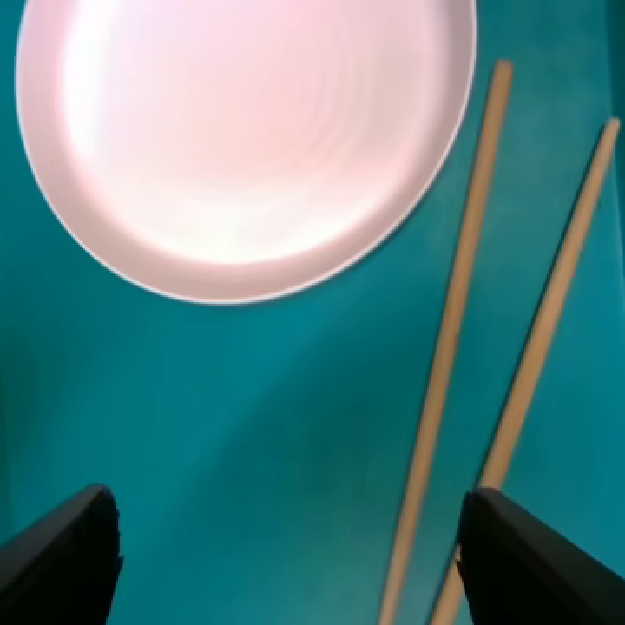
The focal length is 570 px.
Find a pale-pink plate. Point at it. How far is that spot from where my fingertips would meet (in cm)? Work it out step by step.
Where the fingertips would meet: pixel (286, 517), depth ≈ 9.5 cm
Pale-pink plate: pixel (242, 122), depth ≈ 23.5 cm
Forward = object depth − fingertip depth = 23.5 − 9.5 = 14.0 cm
Right of the fingertips ≈ -1.9 cm
Down from the fingertips ≈ -11.3 cm
Distance = √(forward² + right² + down²) = √(14.0² + (-1.9)² + (-11.3)²) = 18.1 cm
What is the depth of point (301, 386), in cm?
23.6
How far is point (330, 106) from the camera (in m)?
0.23
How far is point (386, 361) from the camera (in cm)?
22.7
